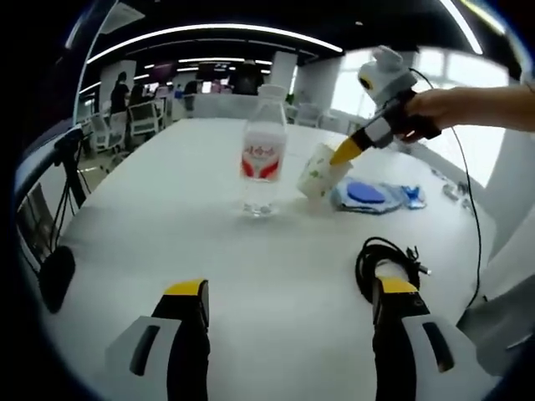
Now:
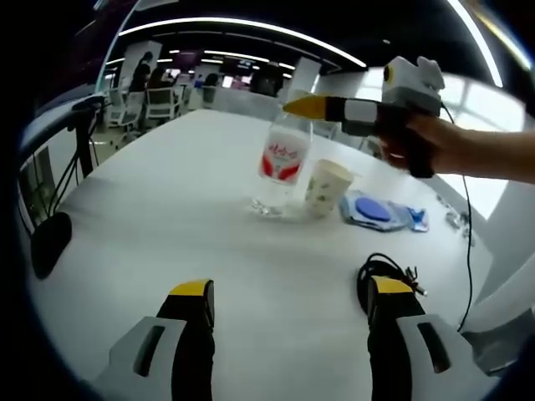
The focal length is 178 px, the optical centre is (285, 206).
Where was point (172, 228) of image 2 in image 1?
[168, 242]
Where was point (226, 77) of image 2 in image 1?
[204, 82]
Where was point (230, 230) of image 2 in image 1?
[223, 235]
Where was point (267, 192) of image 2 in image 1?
[253, 193]
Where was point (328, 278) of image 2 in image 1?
[326, 269]
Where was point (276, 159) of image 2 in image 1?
[254, 160]
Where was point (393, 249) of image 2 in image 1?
[390, 230]
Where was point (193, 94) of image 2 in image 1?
[175, 105]
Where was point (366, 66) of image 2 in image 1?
[342, 50]
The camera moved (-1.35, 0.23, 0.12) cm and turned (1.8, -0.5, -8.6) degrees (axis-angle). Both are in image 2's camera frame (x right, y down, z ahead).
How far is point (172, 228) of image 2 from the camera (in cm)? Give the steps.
Same point in image 1: (168, 242)
Lens distortion: too large to triangulate
Estimated depth ≈ 18.0 cm
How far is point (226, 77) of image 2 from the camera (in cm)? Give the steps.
Same point in image 1: (204, 82)
Lens distortion: too large to triangulate
Estimated depth ≈ 250.4 cm
